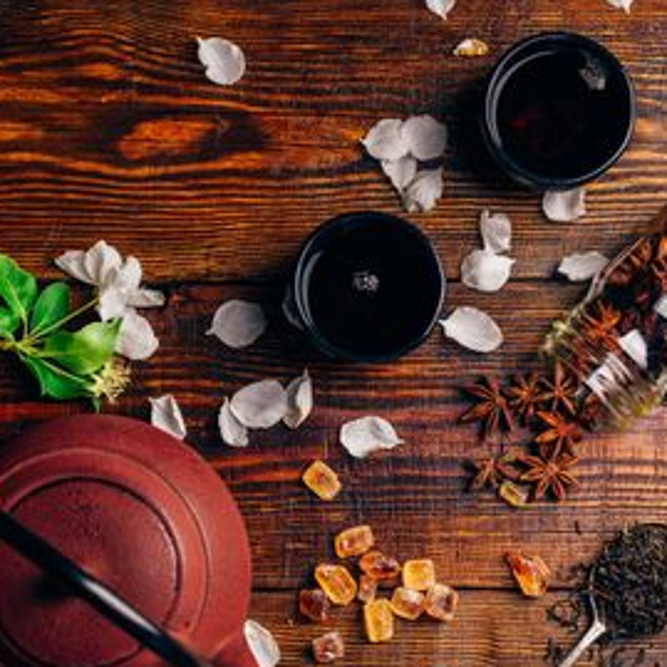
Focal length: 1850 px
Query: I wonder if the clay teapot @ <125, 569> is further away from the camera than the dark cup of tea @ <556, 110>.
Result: no
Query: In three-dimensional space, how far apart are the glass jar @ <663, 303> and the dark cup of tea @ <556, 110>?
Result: roughly 11.6 cm
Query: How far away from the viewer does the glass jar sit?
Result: roughly 93.8 cm
